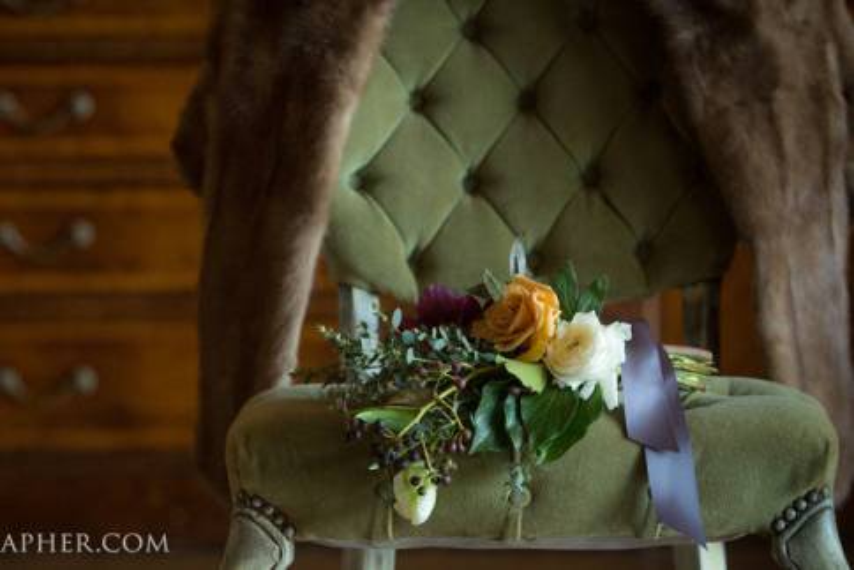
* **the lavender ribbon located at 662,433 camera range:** 1.59 metres.
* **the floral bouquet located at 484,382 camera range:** 1.62 metres.
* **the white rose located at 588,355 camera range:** 1.59 metres.
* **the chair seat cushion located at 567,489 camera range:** 1.60 metres.
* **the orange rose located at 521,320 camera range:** 1.62 metres.
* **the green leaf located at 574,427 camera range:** 1.58 metres.
